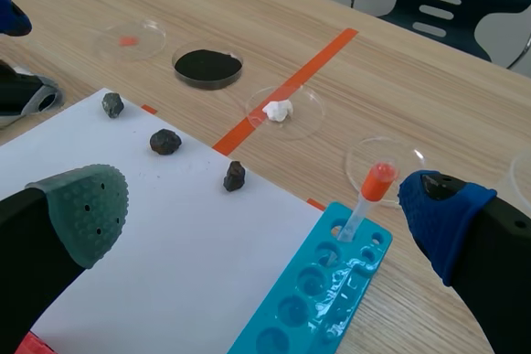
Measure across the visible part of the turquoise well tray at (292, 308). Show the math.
Physical size ≈ 5.2 cm
Edge pixels: (267, 294), (339, 344)
Apparent size = √((339 - 267)² + (344 - 294)²) = 88 px
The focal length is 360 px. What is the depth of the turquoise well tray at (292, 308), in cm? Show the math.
Distance from the camera = focal length · physical size / apparent size = 360 · 5.2 / 88 = 21.3 cm
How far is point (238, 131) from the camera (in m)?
0.396
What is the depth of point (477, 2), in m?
1.048
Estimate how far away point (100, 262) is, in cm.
28.6
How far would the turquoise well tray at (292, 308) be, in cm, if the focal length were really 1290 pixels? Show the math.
Distance from the camera = focal length · physical size / apparent size = 1290 · 5.2 / 88 = 76.2 cm
